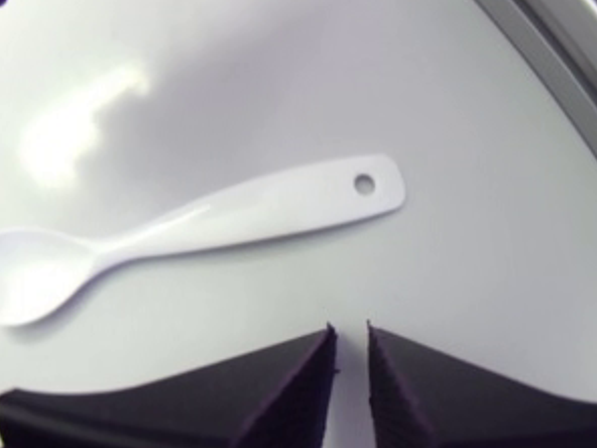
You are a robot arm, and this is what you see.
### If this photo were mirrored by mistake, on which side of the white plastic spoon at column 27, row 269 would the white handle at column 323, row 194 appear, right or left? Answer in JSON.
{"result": "left"}

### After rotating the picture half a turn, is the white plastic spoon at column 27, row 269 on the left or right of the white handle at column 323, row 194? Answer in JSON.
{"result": "right"}

